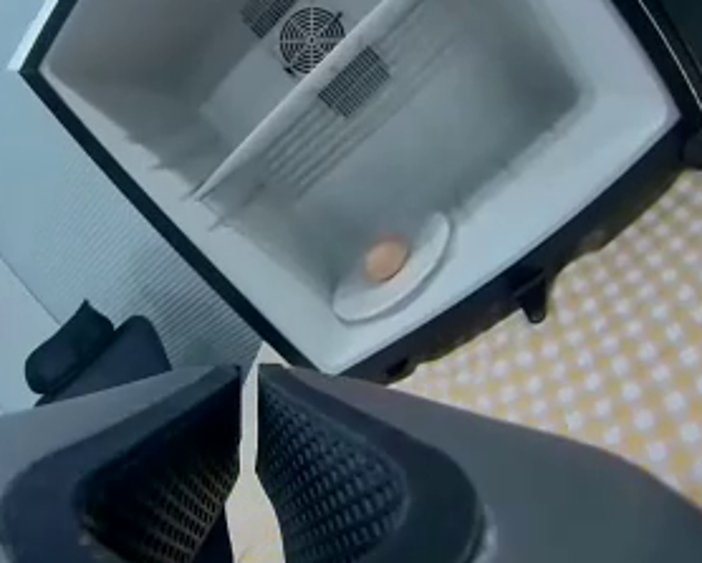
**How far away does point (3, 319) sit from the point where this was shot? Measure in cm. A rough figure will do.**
It's roughly 139cm from the lens.

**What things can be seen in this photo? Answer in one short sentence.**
There is an open fridge-like box with a round orange-brown item on a white plate inside, a yellow and white checked cloth, and a dark gripper.

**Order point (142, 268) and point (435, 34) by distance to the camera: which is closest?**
The closer one is point (435, 34).

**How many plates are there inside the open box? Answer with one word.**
One

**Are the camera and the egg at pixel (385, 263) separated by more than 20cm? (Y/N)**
Y

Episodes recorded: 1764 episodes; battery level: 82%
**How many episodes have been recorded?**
1764 episodes

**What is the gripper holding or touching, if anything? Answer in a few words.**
Nothing that can be seen

